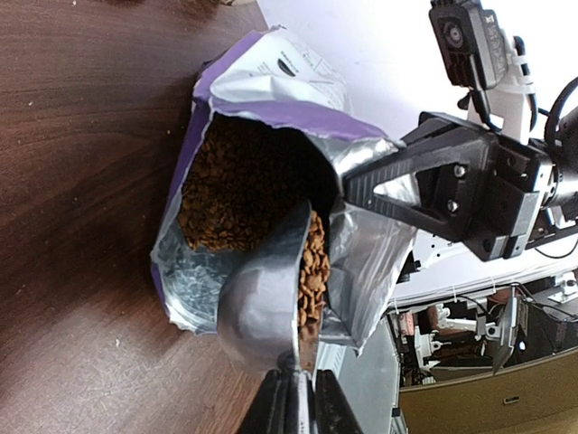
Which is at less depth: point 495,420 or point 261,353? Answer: Point 261,353.
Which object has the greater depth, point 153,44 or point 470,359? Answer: Point 470,359.
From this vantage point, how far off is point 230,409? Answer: I'd estimate 22.8 centimeters.
